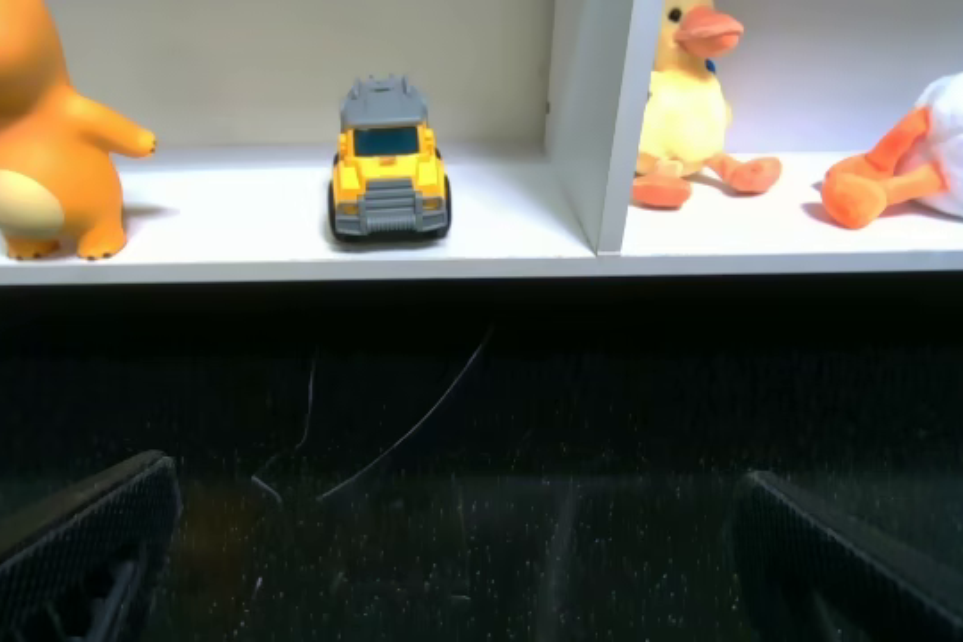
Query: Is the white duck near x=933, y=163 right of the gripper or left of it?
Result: With the gripper as reference, the white duck near x=933, y=163 sits to the right.
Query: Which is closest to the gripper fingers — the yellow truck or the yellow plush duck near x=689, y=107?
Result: Weighing the yellow truck against the yellow plush duck near x=689, y=107, the one closer to the hand is the yellow truck.
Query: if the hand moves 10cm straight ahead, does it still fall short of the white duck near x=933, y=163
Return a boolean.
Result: true
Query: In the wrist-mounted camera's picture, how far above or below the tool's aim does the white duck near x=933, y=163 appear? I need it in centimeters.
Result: On the wrist cam picture, the white duck near x=933, y=163 is away from where the fingers aim, vertically, by 1.5cm up.
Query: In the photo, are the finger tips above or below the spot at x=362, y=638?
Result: In the photo, the finger tips are above the spot at x=362, y=638.
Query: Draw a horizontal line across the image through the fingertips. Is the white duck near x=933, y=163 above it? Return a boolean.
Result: True.
